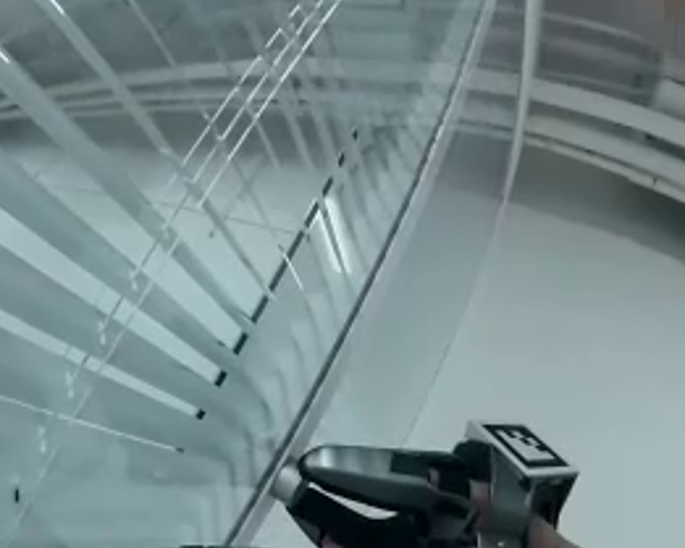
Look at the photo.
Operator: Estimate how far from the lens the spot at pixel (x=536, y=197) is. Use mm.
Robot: Depth: 2014 millimeters.
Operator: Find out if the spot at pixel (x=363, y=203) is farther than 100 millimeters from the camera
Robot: Yes.
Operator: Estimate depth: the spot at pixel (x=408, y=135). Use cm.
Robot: Around 32.0 centimeters.
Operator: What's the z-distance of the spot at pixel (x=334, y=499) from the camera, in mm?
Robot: The spot at pixel (x=334, y=499) sits about 244 millimeters away.
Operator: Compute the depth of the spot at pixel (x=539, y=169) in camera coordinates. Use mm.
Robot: That's 2149 millimeters.
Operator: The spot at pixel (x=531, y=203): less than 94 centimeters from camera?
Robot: No.
